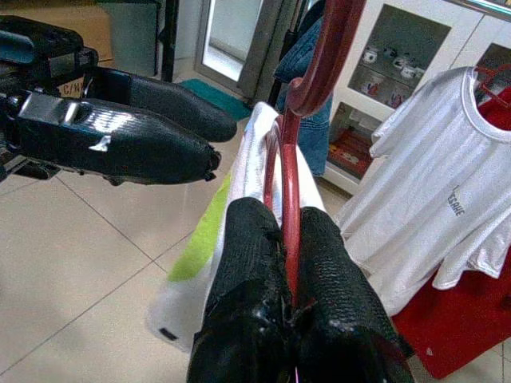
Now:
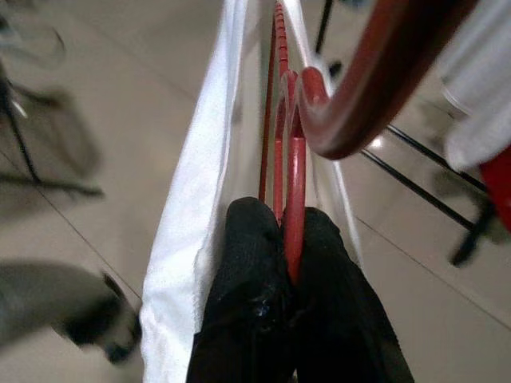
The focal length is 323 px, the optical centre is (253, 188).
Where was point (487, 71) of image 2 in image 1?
[383, 240]
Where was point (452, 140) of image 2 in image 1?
hidden
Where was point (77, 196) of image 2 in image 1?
out of view
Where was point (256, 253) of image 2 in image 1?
on the gripper
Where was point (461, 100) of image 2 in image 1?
[367, 260]
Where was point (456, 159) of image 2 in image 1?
hidden
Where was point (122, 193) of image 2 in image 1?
[15, 346]
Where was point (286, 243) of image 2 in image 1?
on the gripper
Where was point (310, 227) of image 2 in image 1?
on the gripper
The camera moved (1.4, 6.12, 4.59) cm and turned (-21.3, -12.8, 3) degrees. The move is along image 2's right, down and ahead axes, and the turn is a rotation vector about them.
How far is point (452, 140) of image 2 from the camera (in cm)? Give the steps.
Match in image 1: hidden, so can't triangulate
Depth ~ 71.5 cm
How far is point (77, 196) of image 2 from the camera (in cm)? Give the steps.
Match in image 1: out of view, so can't triangulate
Depth ~ 95.0 cm
